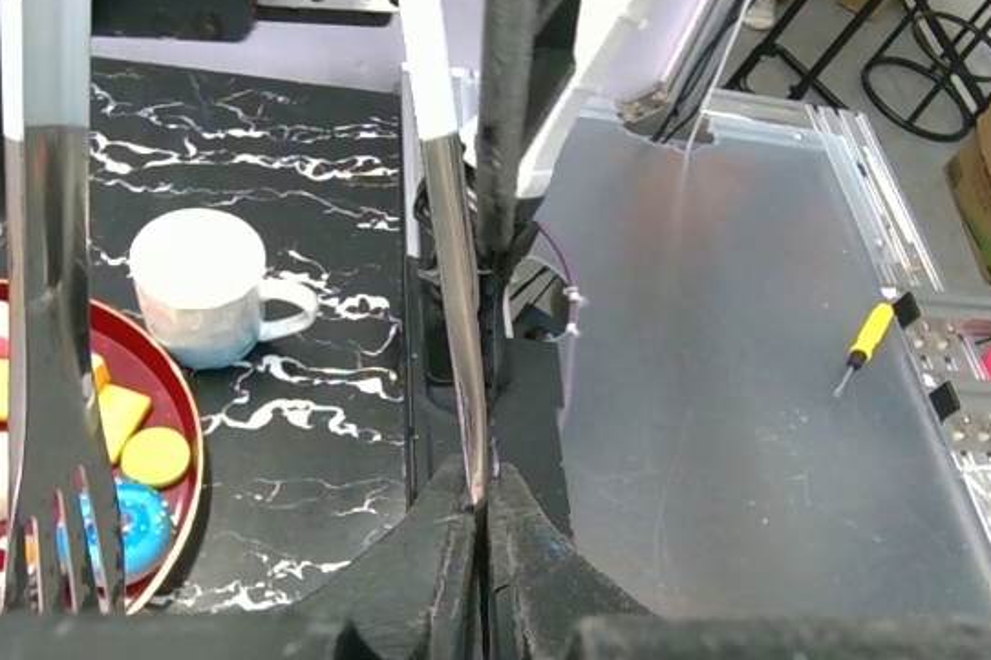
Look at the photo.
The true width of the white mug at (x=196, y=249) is 113 mm.
